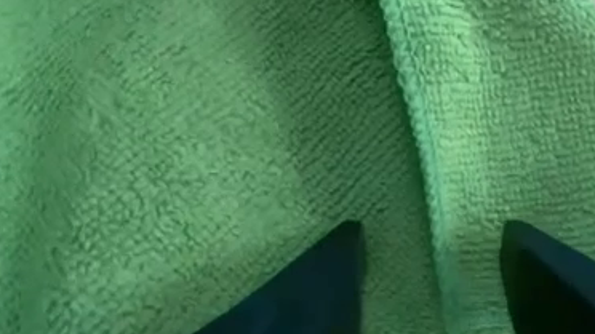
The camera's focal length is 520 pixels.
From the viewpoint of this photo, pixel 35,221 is eleven centimetres away.
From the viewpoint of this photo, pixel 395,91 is eleven centimetres away.
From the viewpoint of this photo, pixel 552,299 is seven centimetres away.
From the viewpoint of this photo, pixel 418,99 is ten centimetres away.
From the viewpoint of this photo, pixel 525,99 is ten centimetres away.
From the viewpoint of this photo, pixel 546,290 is eight centimetres away.
